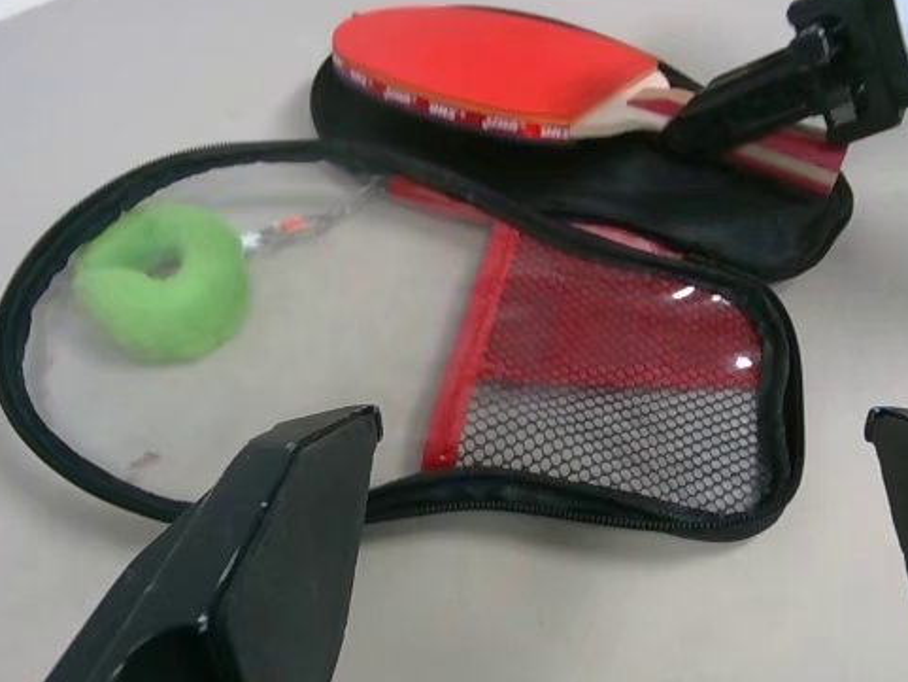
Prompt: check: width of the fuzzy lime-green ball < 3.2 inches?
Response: Yes

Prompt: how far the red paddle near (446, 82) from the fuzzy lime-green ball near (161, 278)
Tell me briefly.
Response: Roughly 5.4 inches.

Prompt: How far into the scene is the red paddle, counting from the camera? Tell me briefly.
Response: I'd estimate 12.2 inches.

